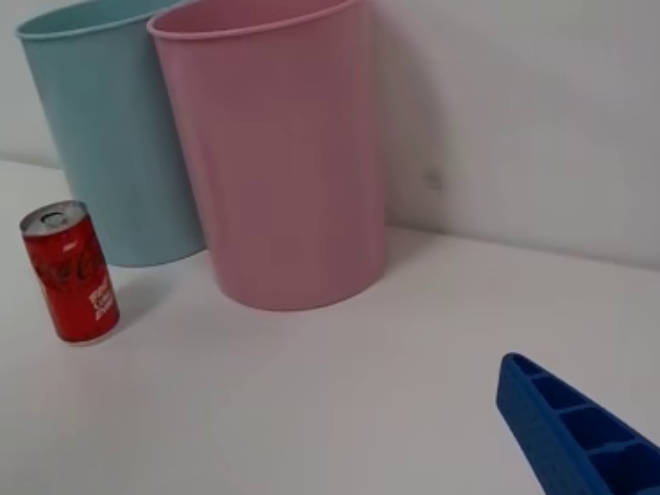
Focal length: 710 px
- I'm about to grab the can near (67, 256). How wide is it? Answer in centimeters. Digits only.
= 5
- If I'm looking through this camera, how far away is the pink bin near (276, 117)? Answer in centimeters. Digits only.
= 47
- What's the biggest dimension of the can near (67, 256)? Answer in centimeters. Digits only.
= 11
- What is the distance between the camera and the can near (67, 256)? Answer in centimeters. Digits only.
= 52
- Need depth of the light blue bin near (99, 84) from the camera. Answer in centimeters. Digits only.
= 57
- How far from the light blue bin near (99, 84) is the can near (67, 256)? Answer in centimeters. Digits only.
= 14
